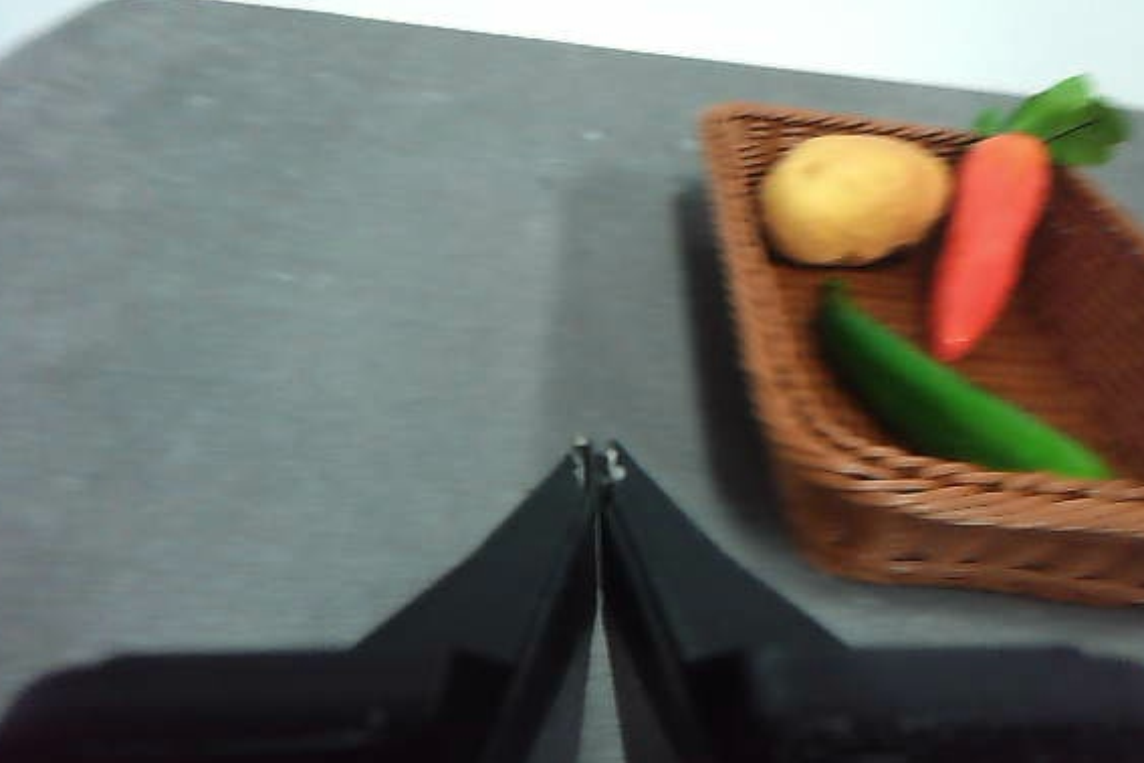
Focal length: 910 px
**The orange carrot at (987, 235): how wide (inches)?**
1.5 in

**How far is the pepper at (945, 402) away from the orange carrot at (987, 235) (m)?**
0.128 m

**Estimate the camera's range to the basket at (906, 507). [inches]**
9.2 in

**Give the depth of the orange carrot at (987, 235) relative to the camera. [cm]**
41.0 cm

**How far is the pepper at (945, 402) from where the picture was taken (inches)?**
12.3 in

